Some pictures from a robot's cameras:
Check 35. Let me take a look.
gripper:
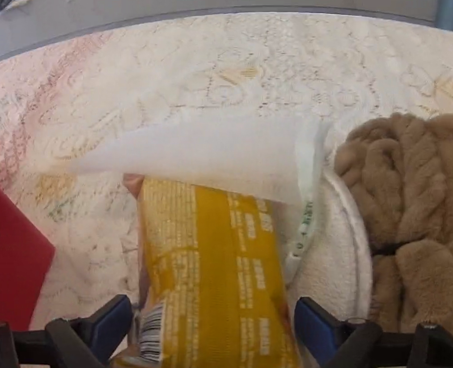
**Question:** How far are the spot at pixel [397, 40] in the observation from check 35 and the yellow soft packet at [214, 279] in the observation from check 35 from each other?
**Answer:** 358 mm

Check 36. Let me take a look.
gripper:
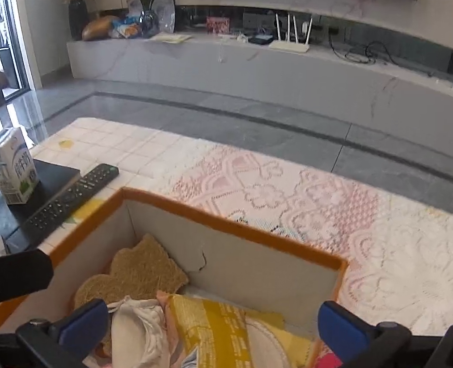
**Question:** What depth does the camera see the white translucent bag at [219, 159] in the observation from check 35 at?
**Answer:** 169 mm

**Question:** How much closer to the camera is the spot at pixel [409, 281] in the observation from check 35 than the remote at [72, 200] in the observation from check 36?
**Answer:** 344 mm

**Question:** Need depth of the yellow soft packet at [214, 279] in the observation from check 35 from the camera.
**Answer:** 106 mm

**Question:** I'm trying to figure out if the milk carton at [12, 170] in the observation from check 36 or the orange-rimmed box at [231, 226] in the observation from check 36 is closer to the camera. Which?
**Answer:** The orange-rimmed box

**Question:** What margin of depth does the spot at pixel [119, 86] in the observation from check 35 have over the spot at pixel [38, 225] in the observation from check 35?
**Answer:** 100 mm

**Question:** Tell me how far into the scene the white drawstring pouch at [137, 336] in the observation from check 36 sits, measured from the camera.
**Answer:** 236 mm

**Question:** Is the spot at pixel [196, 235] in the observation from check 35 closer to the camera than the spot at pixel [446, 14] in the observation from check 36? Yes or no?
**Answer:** Yes

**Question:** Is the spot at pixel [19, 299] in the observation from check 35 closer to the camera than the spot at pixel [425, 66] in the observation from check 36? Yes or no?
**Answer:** Yes

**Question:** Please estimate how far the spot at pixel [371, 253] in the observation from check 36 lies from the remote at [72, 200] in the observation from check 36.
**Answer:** 413 mm

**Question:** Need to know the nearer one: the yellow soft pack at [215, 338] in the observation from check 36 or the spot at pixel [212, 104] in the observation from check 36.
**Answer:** The yellow soft pack at [215, 338] in the observation from check 36

